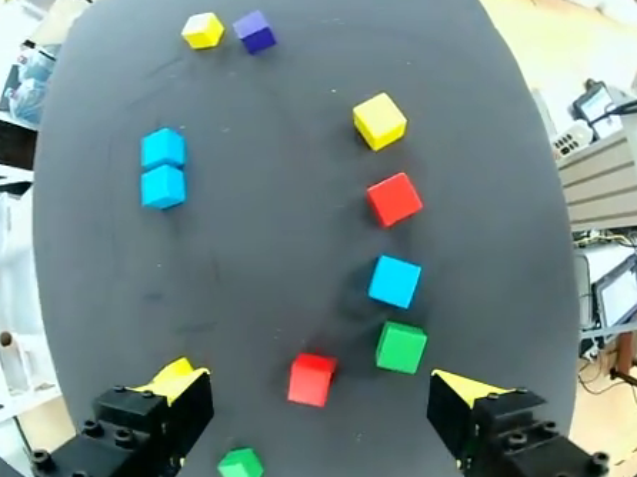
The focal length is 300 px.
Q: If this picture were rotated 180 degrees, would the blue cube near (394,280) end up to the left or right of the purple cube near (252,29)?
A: Left
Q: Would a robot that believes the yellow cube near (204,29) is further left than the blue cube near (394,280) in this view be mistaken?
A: No
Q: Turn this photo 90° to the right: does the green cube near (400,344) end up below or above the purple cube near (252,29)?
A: Below
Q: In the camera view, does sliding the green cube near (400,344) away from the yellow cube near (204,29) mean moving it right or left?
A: Right
